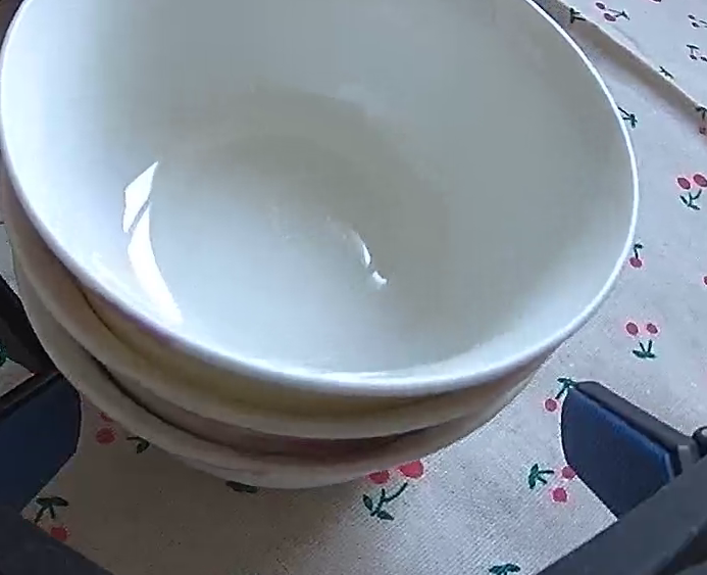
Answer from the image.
Operator: How far is the spot at (528, 428) from where the picture was taken? Reply in plain English.
Robot: Relative to the camera, the spot at (528, 428) sits at a depth of 0.19 metres.
Operator: What's the range from the camera to the spot at (697, 318)? Reply in plain English.
Robot: The spot at (697, 318) has a depth from the camera of 0.21 metres.
Operator: Measure the straight-line distance from the spot at (697, 318) to the spot at (528, 428). Reply in plain English.
Robot: The actual distance between the spot at (697, 318) and the spot at (528, 428) is close to 0.07 metres.
Operator: Tell me how far into the scene the spot at (624, 481) sits, measured from the camera. Reply in plain English.
Robot: The range from the camera to the spot at (624, 481) is 0.11 metres.
